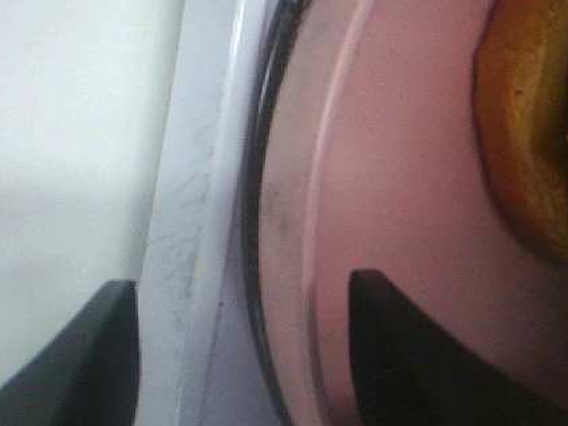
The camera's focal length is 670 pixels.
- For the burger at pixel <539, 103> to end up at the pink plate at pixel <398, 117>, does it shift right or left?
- left
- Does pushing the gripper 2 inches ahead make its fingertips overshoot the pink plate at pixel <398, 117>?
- no
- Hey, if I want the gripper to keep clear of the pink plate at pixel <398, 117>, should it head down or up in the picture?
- down
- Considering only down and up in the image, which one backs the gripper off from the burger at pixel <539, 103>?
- down
